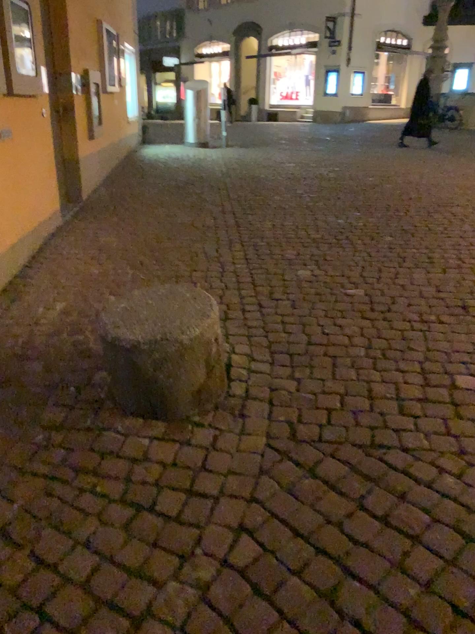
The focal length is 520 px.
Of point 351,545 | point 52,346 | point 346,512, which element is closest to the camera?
point 351,545

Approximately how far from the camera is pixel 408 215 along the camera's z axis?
16.3 ft

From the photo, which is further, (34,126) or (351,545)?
(34,126)

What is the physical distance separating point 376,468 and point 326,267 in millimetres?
2072

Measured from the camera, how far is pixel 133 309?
6.96ft

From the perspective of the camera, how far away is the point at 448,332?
2.73m

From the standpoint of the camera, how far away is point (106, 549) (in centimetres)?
153

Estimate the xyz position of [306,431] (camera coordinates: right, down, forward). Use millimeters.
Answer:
(273, 469, 2025)

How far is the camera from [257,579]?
144 cm

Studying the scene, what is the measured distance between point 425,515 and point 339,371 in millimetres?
890

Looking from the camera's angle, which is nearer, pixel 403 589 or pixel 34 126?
pixel 403 589

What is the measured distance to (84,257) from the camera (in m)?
3.79

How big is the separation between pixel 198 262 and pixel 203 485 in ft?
7.33

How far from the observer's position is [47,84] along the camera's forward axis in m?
3.94

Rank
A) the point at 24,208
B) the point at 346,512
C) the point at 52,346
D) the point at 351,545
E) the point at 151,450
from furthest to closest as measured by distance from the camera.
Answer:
1. the point at 24,208
2. the point at 52,346
3. the point at 151,450
4. the point at 346,512
5. the point at 351,545

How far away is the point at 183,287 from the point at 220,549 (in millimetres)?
1142

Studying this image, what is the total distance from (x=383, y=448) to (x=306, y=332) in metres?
0.96

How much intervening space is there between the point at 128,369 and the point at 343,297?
1.63 metres

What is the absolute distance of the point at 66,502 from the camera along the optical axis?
5.56ft

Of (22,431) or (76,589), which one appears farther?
(22,431)

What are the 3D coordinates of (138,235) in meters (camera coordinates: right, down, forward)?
(-0.82, -0.63, 4.38)

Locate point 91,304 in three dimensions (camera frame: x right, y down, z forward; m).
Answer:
(-0.84, -0.03, 3.03)

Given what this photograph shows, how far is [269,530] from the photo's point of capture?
1.60 meters
